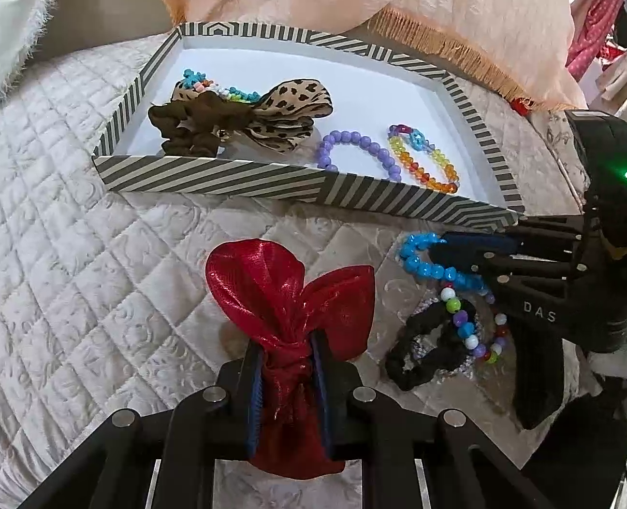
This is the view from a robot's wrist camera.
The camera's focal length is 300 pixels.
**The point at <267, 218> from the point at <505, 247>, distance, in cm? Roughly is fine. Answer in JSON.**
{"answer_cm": 16}

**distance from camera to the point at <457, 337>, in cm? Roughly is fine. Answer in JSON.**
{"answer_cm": 16}

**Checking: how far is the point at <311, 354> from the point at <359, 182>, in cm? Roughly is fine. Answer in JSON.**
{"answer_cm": 11}

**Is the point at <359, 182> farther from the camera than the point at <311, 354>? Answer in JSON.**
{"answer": true}

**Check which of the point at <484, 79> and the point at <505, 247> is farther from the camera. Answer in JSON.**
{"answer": "point at <484, 79>"}

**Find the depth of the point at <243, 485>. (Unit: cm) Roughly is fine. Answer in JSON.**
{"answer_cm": 11}

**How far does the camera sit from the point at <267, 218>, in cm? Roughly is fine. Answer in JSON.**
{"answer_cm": 19}

